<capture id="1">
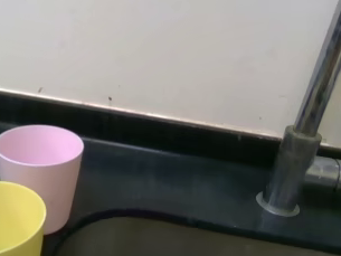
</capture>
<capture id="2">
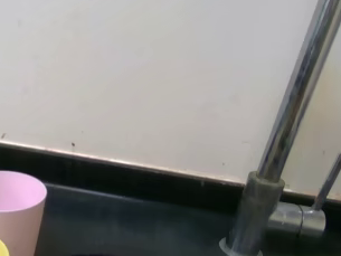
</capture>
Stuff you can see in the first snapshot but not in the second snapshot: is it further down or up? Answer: Down.
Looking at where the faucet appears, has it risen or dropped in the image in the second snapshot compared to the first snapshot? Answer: Dropped.
